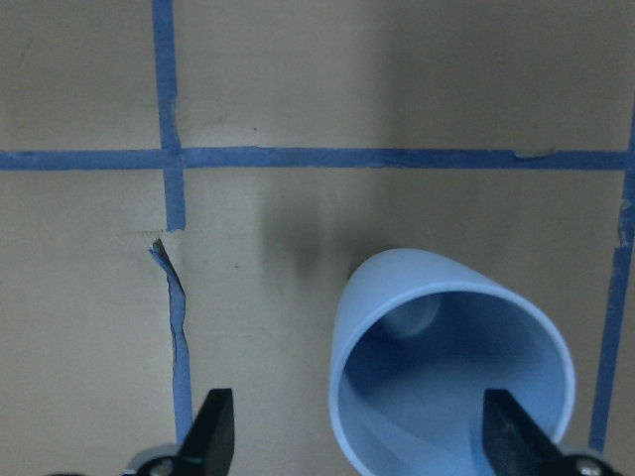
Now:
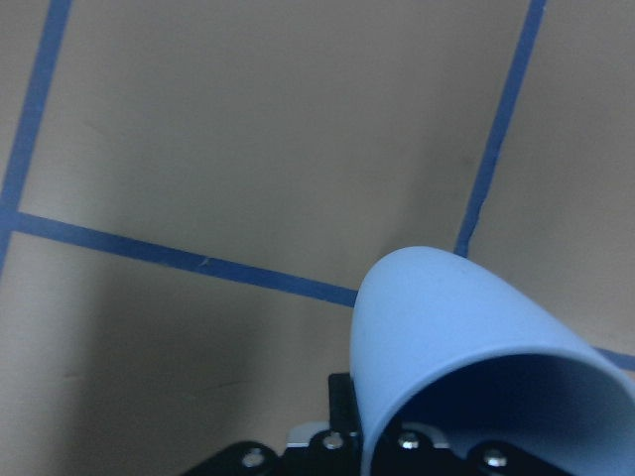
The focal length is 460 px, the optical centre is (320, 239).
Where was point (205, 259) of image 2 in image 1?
out of view
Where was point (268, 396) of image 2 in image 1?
out of view
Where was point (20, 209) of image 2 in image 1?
out of view
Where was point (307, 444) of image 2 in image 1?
on the gripper
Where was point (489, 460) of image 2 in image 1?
on the gripper
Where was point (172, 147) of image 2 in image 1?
out of view
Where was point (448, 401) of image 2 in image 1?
out of view
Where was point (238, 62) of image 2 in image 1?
out of view
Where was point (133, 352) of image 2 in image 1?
out of view
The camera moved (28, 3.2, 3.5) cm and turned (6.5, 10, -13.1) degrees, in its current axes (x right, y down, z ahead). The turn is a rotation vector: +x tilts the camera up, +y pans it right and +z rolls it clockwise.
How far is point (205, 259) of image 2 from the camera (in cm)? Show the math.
Match in image 1: out of view, so can't triangulate
Estimated depth: about 24.6 cm
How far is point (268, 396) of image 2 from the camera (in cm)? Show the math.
Match in image 1: out of view, so can't triangulate
Estimated depth: about 26.0 cm
